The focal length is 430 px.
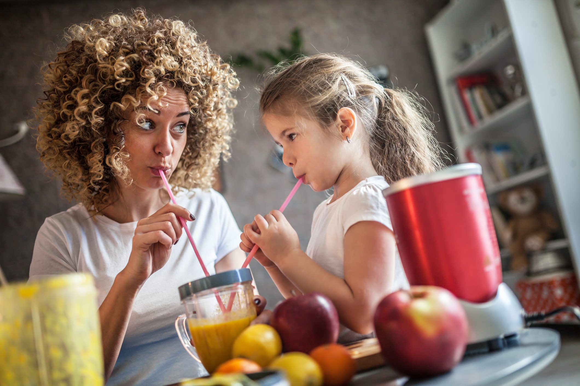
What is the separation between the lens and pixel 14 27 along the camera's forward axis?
2.72 metres

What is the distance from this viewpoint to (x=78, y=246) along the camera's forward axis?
1217 mm

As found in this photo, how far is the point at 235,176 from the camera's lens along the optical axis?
120 inches

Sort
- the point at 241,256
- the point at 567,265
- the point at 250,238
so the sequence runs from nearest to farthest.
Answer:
1. the point at 250,238
2. the point at 241,256
3. the point at 567,265

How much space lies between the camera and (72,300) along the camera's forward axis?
45 centimetres

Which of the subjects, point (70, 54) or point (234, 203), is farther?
point (234, 203)

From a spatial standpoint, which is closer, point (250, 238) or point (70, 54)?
point (250, 238)

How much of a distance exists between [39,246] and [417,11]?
326 cm

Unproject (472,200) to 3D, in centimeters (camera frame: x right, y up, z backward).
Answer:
(24, -1, -56)

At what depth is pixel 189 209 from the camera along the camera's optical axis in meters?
1.40

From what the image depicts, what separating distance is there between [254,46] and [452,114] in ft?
5.13

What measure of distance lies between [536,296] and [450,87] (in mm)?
1589

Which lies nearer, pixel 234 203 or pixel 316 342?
pixel 316 342

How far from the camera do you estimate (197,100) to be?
46.4 inches

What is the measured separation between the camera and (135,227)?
1276 millimetres

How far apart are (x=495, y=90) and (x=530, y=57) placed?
454 millimetres

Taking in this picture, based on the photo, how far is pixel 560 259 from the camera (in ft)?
8.27

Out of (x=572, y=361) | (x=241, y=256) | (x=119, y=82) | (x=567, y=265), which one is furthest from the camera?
(x=567, y=265)

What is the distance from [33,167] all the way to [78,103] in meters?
1.89

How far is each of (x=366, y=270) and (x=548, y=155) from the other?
7.27ft

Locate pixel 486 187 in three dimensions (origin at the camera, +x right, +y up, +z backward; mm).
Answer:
(1365, 41, -3008)

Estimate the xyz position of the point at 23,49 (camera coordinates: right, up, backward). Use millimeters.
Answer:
(-1675, 906, -2723)

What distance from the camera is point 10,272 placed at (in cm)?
256
